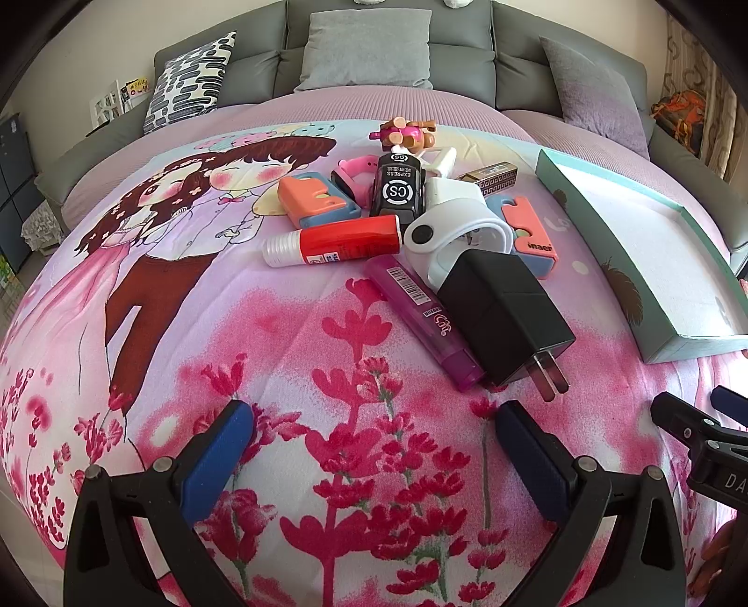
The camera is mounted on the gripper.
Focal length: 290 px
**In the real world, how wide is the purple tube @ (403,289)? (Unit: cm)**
1.8 cm

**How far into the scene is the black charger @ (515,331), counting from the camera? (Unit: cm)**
9.4 cm

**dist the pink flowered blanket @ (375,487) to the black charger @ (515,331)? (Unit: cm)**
7.4 cm

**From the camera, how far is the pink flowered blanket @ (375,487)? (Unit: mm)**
87 mm

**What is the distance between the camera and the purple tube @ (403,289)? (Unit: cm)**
13.4 cm

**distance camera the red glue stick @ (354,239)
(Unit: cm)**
14.2 cm

